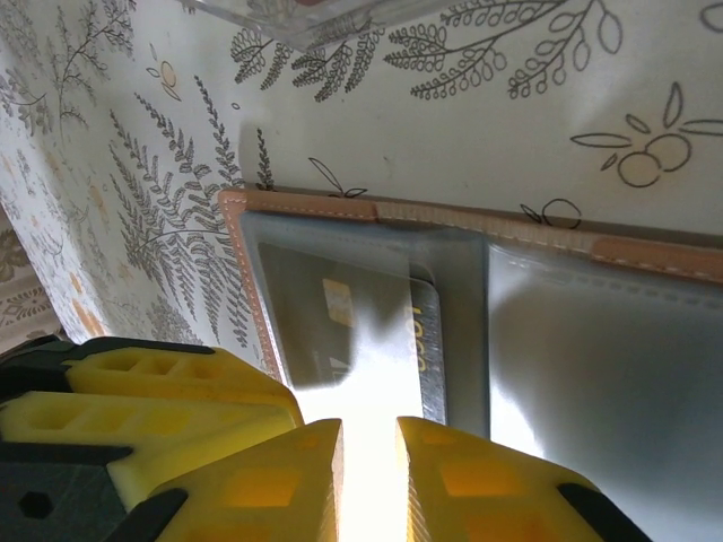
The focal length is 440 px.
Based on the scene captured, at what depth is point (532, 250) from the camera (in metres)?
0.073

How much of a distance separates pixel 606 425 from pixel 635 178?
0.138 feet

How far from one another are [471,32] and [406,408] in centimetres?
8.2

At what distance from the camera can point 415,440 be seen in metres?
0.078

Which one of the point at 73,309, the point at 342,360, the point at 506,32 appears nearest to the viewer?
the point at 506,32

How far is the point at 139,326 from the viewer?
0.277 meters

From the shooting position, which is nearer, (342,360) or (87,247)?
(342,360)

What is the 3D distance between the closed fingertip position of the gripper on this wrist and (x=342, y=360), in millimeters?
30

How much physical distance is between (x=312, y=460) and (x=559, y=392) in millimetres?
45

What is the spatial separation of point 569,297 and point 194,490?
64 mm

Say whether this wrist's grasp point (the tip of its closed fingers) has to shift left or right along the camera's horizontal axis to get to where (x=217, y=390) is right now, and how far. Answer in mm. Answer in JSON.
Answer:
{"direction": "left", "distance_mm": 40}

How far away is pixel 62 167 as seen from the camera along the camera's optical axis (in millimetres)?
247

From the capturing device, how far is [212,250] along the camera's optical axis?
0.159 meters

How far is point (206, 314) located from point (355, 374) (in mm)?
97

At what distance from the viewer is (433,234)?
0.277 ft

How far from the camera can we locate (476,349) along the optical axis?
0.088m

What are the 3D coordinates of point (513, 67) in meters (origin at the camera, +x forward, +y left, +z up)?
(0.066, -0.022, 0.030)

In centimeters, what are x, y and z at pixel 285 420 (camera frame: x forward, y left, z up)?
(10.8, 1.9, -3.7)

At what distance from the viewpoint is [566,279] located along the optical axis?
0.070 m

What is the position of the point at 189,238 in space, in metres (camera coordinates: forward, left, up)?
(0.169, 0.067, 0.012)

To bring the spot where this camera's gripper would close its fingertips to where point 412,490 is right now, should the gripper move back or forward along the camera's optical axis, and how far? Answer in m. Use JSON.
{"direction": "back", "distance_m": 0.027}

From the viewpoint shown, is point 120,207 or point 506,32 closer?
point 506,32

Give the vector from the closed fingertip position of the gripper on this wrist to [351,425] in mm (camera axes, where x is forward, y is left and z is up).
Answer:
(38, 5, -11)

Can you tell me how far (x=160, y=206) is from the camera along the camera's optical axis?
175mm

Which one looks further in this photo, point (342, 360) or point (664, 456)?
point (342, 360)

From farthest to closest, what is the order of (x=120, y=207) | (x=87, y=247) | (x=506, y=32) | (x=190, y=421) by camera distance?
(x=87, y=247) → (x=120, y=207) → (x=190, y=421) → (x=506, y=32)

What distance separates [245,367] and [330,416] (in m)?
0.031
